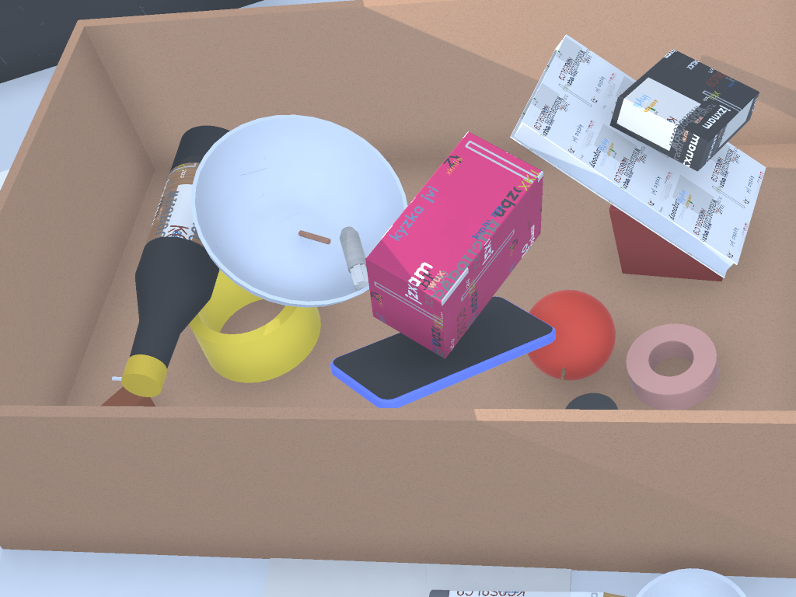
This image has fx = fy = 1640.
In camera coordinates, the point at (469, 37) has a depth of 1.3 m.
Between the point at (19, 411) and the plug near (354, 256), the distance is 0.3 m.
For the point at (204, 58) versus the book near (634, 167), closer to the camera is the book near (634, 167).
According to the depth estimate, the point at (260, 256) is 1.2 m from the camera.
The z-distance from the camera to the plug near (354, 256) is 1.2 m.
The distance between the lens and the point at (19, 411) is 1.1 m.
